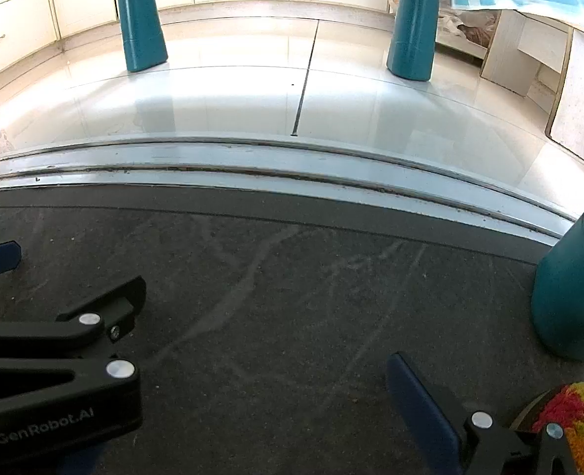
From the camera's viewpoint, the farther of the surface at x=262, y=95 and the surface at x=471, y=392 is the surface at x=262, y=95.
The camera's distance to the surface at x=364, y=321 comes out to 12.4 centimetres.
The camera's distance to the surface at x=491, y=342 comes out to 11.9 centimetres.
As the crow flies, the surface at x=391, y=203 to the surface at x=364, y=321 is 8.6 centimetres.
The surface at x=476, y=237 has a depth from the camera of 16.7 centimetres.
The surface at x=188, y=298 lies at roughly 12.4 centimetres from the camera.
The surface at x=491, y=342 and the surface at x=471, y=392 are 3.1 centimetres apart.
